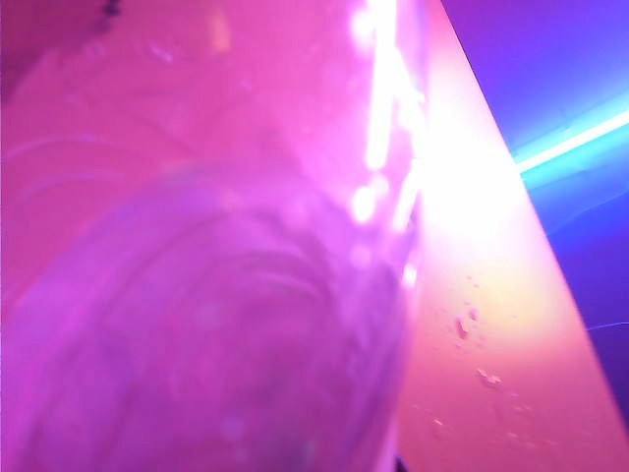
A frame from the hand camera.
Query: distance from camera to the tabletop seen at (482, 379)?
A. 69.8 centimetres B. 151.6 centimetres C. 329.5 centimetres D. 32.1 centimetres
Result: D
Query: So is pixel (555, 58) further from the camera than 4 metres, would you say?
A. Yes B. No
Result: B
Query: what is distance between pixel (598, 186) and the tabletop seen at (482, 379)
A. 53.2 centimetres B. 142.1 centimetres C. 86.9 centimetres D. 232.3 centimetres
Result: B
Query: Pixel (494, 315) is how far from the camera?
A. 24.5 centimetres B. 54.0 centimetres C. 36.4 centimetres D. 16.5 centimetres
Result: C
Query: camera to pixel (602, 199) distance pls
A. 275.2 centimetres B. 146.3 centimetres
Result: B
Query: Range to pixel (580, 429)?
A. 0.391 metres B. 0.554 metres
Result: A
